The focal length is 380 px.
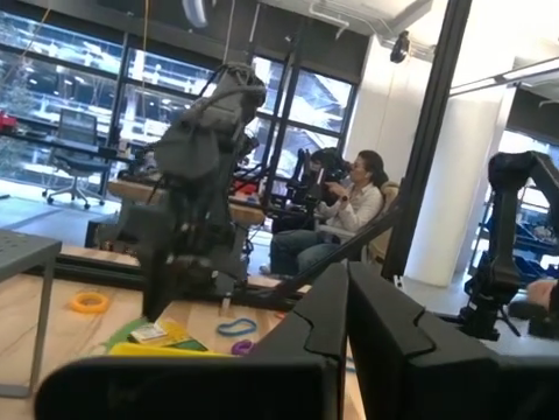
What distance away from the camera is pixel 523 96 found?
4.189 m

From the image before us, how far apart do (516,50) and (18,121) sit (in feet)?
15.969

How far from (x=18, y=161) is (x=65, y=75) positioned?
3.253 ft

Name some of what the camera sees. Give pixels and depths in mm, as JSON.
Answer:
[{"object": "seated person", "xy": [341, 216], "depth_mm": 2255}]

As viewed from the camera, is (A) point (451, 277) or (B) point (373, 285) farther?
(A) point (451, 277)

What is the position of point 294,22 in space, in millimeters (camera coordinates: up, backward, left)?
(2004, -4047, -164)

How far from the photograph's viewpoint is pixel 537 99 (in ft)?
13.768

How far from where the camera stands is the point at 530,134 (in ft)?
13.921

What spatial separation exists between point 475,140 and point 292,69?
211.2cm

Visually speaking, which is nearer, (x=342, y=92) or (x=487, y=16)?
(x=487, y=16)

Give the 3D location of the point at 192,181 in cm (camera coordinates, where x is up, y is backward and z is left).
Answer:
(2.9, -40.1, 8.9)

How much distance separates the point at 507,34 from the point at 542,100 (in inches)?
59.38

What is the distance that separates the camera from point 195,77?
4.024 metres

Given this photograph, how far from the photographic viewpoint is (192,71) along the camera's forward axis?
13.177 feet

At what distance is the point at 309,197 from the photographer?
2.591m

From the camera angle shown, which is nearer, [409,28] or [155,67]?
[409,28]

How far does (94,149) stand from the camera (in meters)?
4.004

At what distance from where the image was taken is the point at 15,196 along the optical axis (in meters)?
4.125
